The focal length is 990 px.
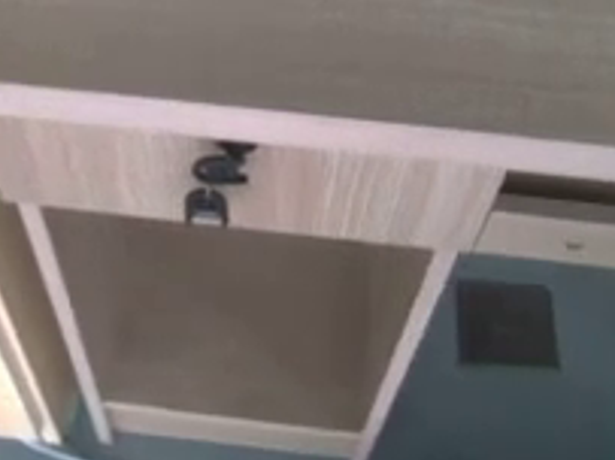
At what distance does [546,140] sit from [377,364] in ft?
1.613

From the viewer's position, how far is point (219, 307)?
41.94 inches

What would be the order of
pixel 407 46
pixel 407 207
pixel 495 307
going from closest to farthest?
1. pixel 407 46
2. pixel 407 207
3. pixel 495 307

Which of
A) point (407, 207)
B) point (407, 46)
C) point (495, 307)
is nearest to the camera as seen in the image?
point (407, 46)

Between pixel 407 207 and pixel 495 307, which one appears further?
pixel 495 307

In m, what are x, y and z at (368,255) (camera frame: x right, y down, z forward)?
(0.061, 0.028, 1.107)

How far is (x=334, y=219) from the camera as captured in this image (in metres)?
0.598

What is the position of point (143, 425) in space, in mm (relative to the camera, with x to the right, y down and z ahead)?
(-178, 208, 1070)

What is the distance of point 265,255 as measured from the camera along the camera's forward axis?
109.9cm

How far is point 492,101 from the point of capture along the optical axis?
49.3 cm

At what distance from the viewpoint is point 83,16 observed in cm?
49.6

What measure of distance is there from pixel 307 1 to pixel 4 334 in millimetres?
440

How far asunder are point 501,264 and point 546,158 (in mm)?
805

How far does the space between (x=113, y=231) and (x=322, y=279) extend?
0.826 feet

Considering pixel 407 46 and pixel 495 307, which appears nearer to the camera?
pixel 407 46

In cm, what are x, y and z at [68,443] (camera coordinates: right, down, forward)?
(-27.0, 23.8, 111.1)

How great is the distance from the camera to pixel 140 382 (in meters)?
1.020

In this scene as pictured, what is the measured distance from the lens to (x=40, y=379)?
939 mm

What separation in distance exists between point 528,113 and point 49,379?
0.624m

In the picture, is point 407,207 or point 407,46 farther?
point 407,207

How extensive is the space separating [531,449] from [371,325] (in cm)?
27.3

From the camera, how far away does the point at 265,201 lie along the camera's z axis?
1.891 ft

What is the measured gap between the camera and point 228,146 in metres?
0.520
